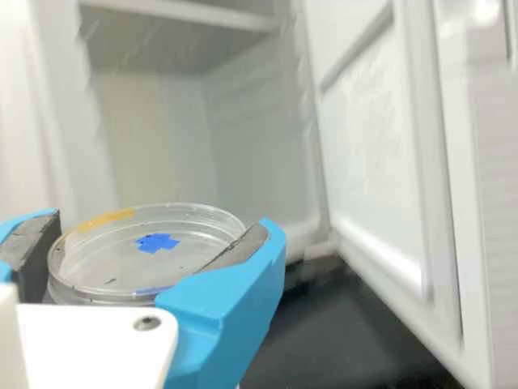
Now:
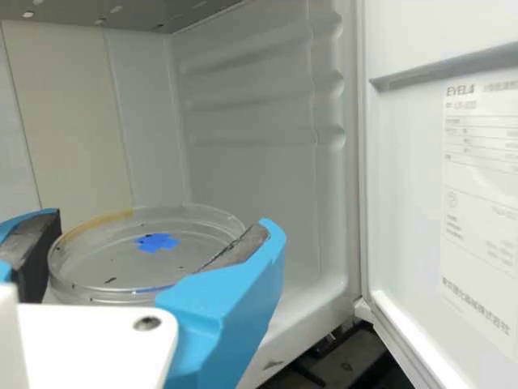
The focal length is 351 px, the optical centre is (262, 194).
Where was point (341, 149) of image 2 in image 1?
[308, 134]
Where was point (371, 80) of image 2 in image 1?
[318, 86]
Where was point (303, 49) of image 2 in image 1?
[283, 76]
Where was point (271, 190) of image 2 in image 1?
[271, 171]
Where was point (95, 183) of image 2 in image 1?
[152, 176]
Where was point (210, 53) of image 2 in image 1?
[228, 85]
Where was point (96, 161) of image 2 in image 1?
[153, 162]
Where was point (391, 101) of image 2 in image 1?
[326, 97]
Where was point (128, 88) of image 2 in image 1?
[174, 113]
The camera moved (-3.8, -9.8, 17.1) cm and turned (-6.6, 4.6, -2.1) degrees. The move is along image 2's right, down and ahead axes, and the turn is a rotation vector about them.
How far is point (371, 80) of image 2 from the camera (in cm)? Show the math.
Same point in image 1: (318, 86)
Lens distortion: small
Corrected for the turn = (318, 86) rotated by (6.6, -4.6, 2.1) degrees = (296, 43)
Shift in x = 296 - 371 = -75 px
Pixels from centre = 296 - 262 = 34 px
Depth = (focal length * move right - pixels from centre * move ahead) / shift = (351 * (-3.8) - 34 * 17.1) / (-75) = (-1333.8 - 581.4) / (-75) = -1915.2 / (-75) = 25.5 cm
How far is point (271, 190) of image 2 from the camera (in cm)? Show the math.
Same point in image 1: (271, 171)
Lens distortion: small
Corrected for the turn = (271, 171) rotated by (6.6, -4.6, 2.1) degrees = (244, 130)
Shift in y = 130 - 190 = -60 px
Pixels from centre = 130 - 194 = -64 px
Depth = (focal length * move down - pixels from centre * move ahead) / shift = (351 * (-9.8) - (-64) * 17.1) / (-60) = (-3439.8 - (-1094.4)) / (-60) = -2345.4 / (-60) = 39.1 cm
